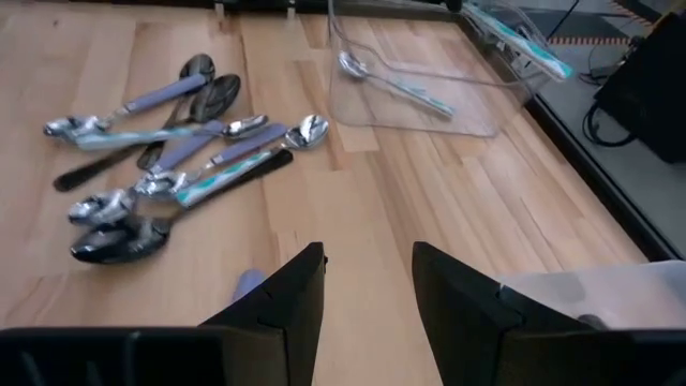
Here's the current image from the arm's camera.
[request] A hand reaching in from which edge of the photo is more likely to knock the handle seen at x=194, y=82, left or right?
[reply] left
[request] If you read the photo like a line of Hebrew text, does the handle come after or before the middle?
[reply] after
